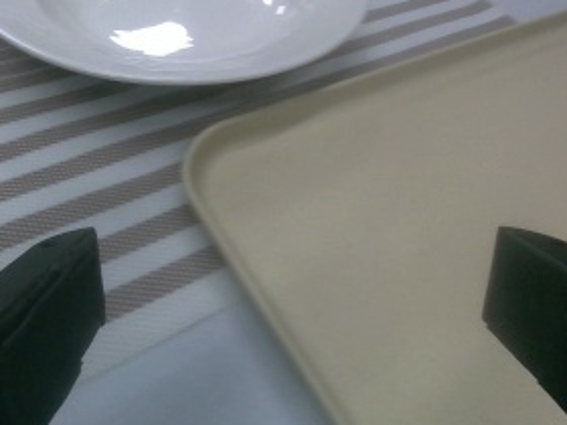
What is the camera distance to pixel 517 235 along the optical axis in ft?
0.294

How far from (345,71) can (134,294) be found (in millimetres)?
174

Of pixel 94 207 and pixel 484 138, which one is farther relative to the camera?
pixel 484 138

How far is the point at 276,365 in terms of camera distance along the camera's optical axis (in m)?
0.149

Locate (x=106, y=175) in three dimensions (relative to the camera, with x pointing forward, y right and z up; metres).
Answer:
(0.182, -0.076, 0.016)

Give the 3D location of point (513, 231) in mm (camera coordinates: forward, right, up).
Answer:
(91, 46, -4)

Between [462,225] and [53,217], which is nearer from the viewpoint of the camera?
[53,217]

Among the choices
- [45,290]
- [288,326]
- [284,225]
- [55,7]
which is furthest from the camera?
[55,7]

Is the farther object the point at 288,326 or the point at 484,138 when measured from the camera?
the point at 484,138

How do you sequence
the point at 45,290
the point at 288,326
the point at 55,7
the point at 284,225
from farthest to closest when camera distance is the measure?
the point at 55,7, the point at 284,225, the point at 288,326, the point at 45,290

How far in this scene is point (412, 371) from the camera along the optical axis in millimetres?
156

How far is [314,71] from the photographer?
251mm

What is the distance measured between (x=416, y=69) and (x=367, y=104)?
4.3 cm

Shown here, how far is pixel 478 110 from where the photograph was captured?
0.253 m

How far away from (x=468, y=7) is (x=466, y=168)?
17.4cm

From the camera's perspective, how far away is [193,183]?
18.1 cm

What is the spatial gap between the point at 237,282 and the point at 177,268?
23 millimetres

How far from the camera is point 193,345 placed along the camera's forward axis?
0.147 metres

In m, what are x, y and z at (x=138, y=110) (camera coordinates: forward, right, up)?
(0.208, -0.070, 0.049)

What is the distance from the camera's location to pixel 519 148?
24.0 centimetres

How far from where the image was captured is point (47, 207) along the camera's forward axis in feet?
0.549

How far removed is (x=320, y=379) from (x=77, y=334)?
9.4 centimetres

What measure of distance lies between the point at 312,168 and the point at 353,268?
5.2cm
